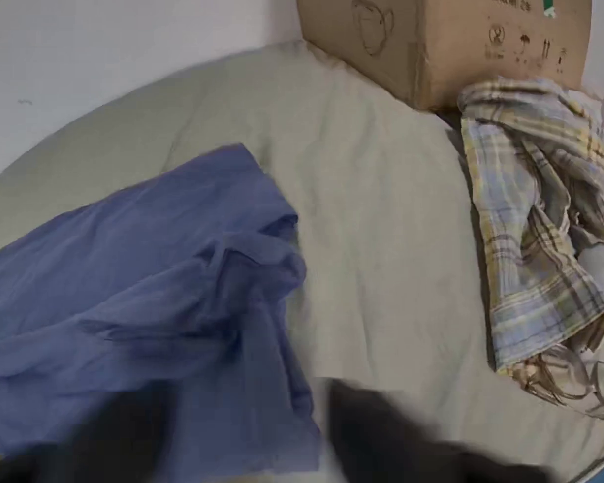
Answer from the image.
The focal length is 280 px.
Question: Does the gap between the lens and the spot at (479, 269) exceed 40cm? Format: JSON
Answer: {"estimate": false}

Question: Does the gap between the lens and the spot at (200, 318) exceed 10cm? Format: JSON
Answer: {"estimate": true}

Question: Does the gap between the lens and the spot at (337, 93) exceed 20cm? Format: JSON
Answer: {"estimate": true}

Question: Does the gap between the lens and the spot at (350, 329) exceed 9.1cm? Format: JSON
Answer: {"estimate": true}

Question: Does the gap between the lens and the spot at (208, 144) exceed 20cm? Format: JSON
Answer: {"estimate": true}

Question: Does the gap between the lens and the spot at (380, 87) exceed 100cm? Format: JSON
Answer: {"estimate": false}

